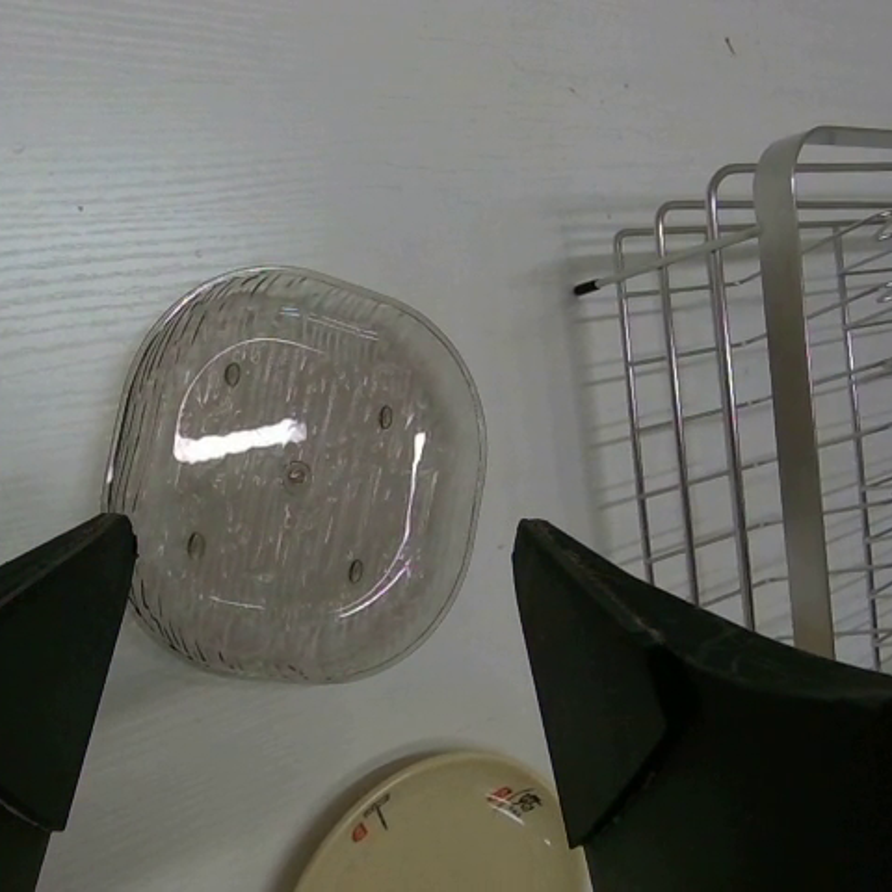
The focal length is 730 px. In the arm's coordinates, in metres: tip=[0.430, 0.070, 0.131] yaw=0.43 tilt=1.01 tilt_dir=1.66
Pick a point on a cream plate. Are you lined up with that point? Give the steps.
Cream plate: at (443, 826)
Going straight down, the gripper lands at: (171, 510)
Error right in the picture ~ 0.115 m
Error up in the picture ~ -0.134 m
Picture right, in the arm's axes = (cos(yaw), sin(yaw)) = (cos(0.43), sin(0.43)) = (0.909, 0.417)
Picture up, in the arm's axes = (-sin(yaw), cos(yaw)) = (-0.417, 0.909)
Move = error right * picture right + error up * picture up = 0.115 * (0.909, 0.417) + (-0.134) * (-0.417, 0.909) = (0.160, -0.074) m
New position = tip + move = (0.430, 0.070) + (0.160, -0.074) = (0.590, -0.004) m
Length of the move = sqrt(0.160**2 + (-0.074)**2) = 0.176 m
Lined up (within 0.02 m)? 0.176 >= 0.02, so no
